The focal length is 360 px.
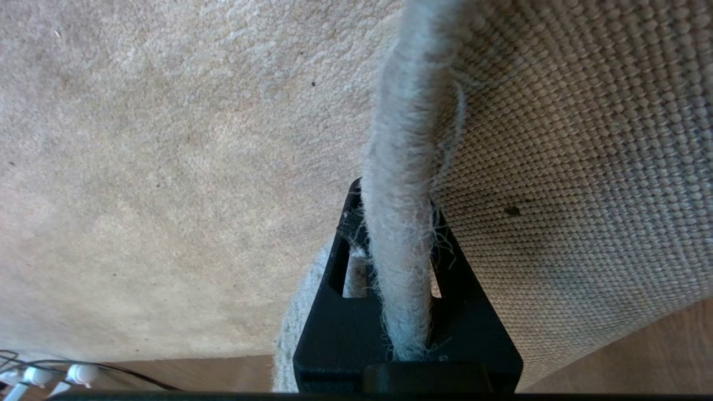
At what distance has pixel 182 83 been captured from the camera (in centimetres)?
22.2

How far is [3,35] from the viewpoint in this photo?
0.734 ft

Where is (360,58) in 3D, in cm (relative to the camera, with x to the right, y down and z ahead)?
(0.0, -7.6, 19.0)

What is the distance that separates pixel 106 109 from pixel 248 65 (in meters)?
0.120

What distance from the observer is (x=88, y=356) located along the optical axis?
69.8 centimetres

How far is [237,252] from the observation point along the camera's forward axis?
0.340 m

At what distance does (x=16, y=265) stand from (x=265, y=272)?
37.1cm

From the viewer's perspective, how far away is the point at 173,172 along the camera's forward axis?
0.916ft

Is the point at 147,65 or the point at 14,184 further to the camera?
the point at 14,184

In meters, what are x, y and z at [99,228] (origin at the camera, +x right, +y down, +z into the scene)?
(-0.261, 0.024, 0.359)

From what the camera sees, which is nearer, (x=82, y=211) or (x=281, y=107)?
(x=281, y=107)

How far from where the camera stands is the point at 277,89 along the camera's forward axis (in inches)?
8.35

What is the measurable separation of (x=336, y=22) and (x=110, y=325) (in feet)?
1.973

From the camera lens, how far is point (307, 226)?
11.53 inches

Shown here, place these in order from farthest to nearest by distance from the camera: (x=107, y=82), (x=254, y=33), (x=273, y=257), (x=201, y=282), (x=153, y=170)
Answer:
(x=201, y=282) → (x=273, y=257) → (x=153, y=170) → (x=107, y=82) → (x=254, y=33)

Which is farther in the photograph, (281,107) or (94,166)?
(94,166)

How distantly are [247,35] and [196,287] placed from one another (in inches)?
12.17

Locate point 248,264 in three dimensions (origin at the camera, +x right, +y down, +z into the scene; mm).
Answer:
(-109, 59, 352)

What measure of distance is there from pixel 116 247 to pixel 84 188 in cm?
8.8

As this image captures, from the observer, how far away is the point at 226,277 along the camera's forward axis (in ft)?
1.243

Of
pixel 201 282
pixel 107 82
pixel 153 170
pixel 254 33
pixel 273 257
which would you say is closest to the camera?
pixel 254 33

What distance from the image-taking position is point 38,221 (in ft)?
1.222

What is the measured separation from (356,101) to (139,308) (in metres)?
0.451
